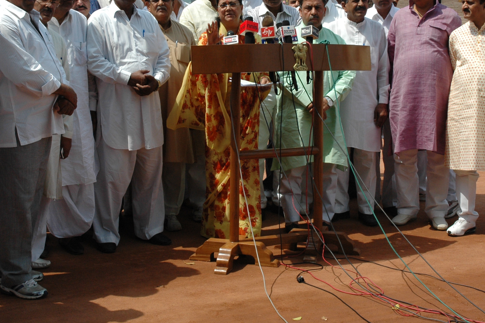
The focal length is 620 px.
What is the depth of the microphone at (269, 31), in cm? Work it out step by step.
Opposite edges: (267, 12), (269, 43)
Physical span across the view ≈ 23.4 cm
Apparent span = √((269 − 267)² + (43 − 12)²) = 31 px
Depth = focal length × physical span / apparent span = 620 × 23.4 / 31 = 468.0 cm
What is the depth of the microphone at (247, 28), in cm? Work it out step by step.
Opposite edges: (249, 16), (249, 43)
Physical span across the view ≈ 20.4 cm
Apparent span = 43 − 16 = 27 px
Depth = focal length × physical span / apparent span = 620 × 20.4 / 27 = 468.4 cm
